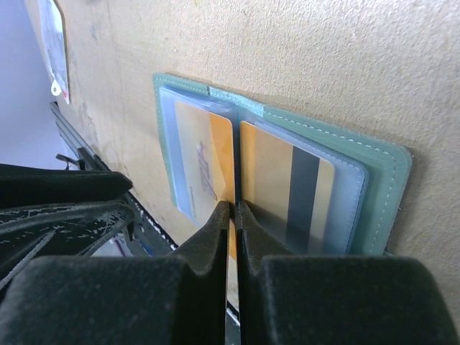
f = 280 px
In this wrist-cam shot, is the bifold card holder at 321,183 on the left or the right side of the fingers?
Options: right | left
right
